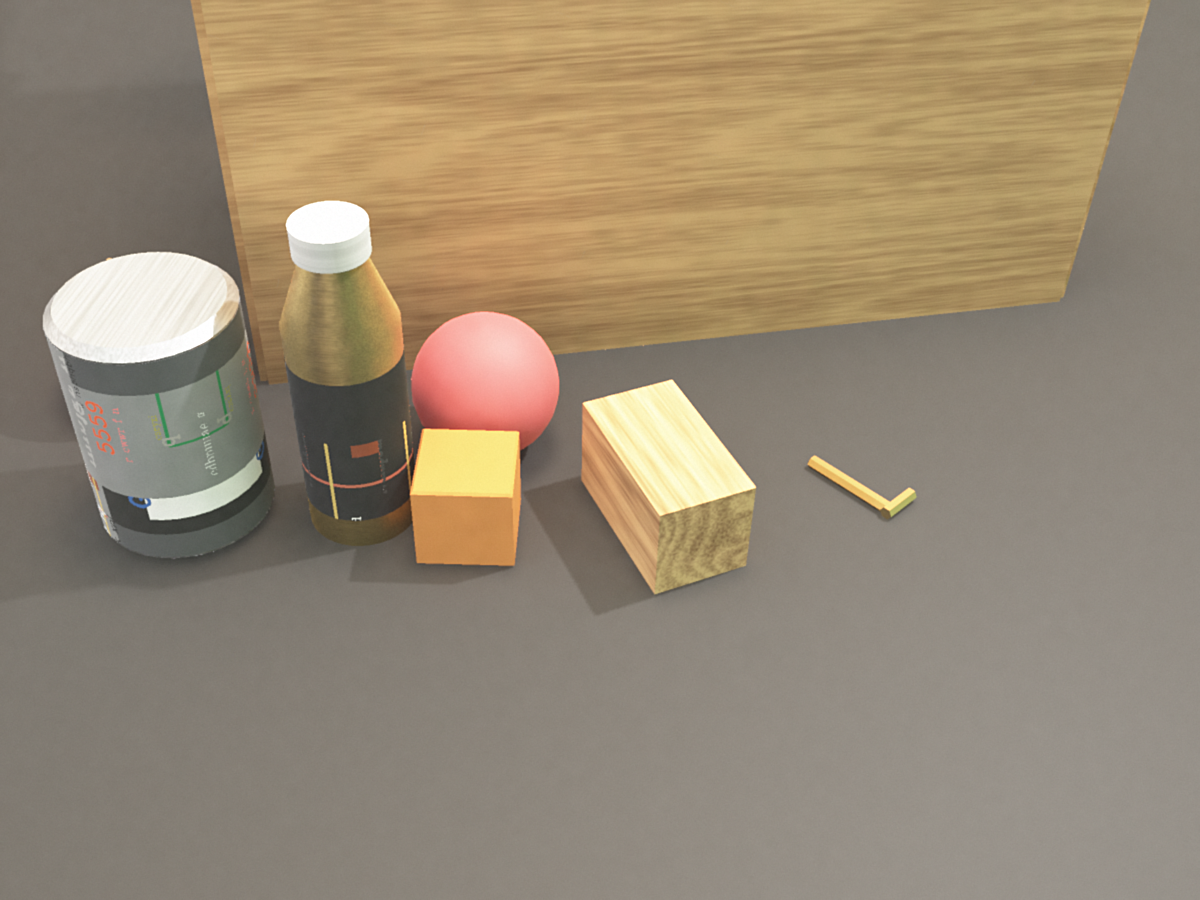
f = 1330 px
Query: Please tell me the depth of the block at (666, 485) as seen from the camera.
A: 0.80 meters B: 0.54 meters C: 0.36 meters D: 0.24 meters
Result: B
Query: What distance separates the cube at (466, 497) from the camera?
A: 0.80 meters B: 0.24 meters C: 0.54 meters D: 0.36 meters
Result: C
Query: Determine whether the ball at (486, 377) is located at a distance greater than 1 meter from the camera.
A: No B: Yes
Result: A
